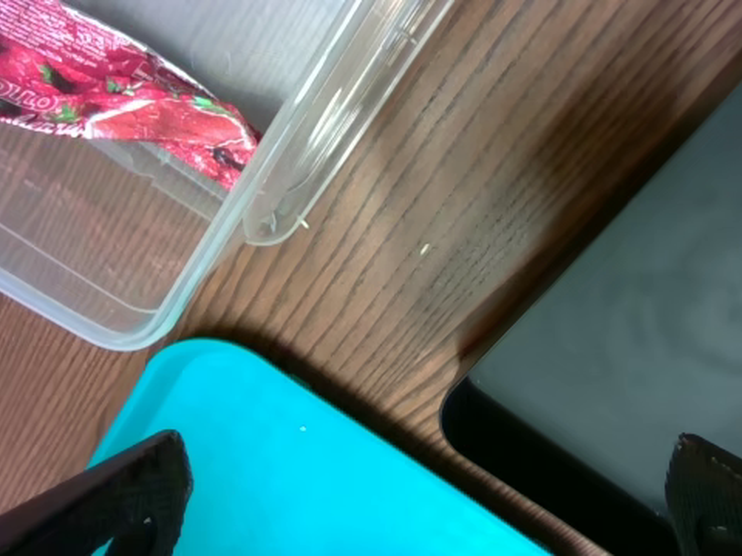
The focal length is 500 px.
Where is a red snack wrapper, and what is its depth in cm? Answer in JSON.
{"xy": [39, 68], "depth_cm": 19.0}
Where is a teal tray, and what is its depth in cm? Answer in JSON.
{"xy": [308, 488], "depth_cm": 30.4}
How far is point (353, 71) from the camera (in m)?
0.210
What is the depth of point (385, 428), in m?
0.282
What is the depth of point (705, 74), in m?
0.194
